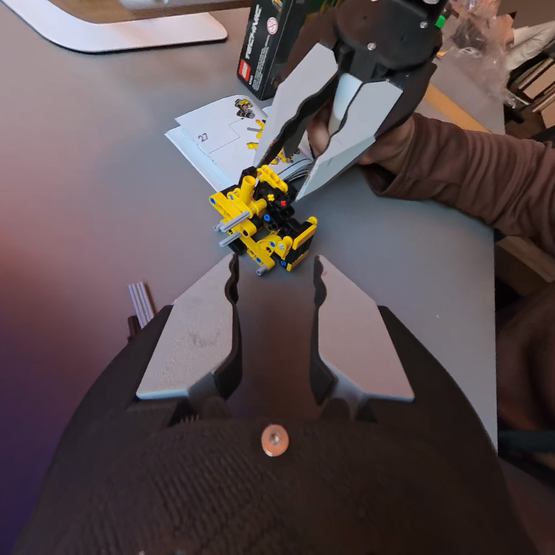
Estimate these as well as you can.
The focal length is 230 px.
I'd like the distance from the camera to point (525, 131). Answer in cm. Approximately 335 centimeters.
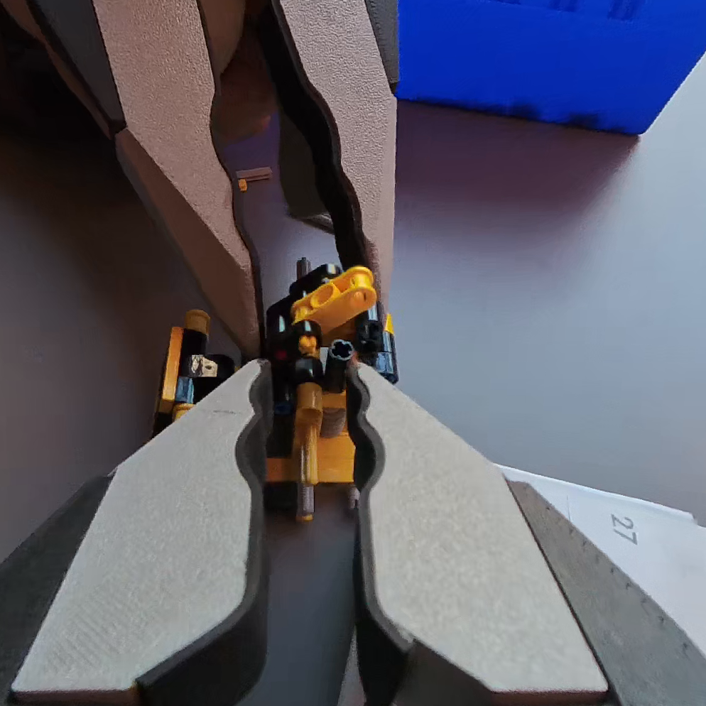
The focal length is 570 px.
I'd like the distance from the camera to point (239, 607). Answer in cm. Approximately 7 centimeters.
